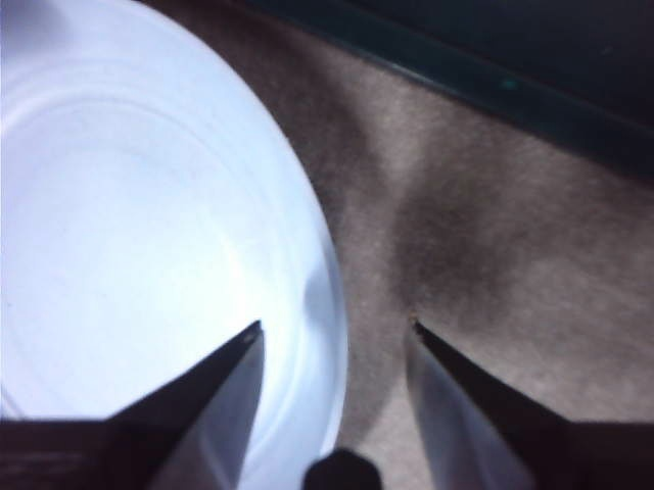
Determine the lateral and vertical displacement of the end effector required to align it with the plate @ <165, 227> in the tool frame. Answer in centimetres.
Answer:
left: 5.9 cm; up: 2.1 cm
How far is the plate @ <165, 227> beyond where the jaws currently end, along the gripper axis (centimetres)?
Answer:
4.4 cm
